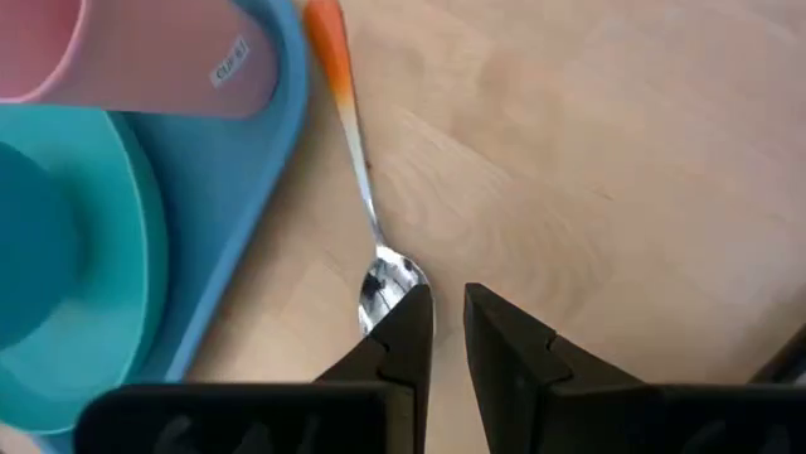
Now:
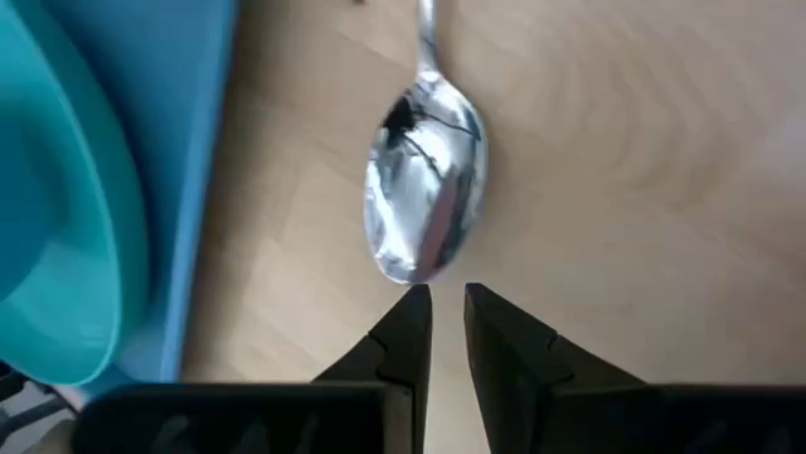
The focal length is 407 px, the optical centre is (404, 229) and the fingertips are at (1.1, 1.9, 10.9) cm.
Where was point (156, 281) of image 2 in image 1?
[157, 345]
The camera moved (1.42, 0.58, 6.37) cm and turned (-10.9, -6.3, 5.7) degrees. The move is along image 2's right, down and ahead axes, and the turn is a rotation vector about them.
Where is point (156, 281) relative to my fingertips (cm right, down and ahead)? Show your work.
Same point in image 1: (157, 345)
Lens distortion: small
Corrected for the turn = (157, 345) rotated by (10.9, 6.3, -5.7) degrees = (230, 280)
Parallax in x = 230 - 156 = 74 px
Pixels from centre = 230 - 404 = -174 px
Depth = (focal length · move right - pixels from centre · move ahead) / parallax = (407 · 1.42 - (-174) · 6.37) / 74 = (577.94 - (-1108.38)) / 74 = 1686.32 / 74 = 22.8 cm
Right of the camera = (x - centre x) · depth / focal length = (156 - 404) · 22.8 / 407 = -13.9 cm
Down from the camera = (y - centre y) · depth / focal length = (281 - 229) · 22.8 / 407 = 2.9 cm
From the fingertips = (right, down, depth) - fingertips = (-13.9, 2.9, 22.8) - (1.1, 1.9, 10.9) = (-15.0, 1.0, 11.9) cm
Between the fingers? no
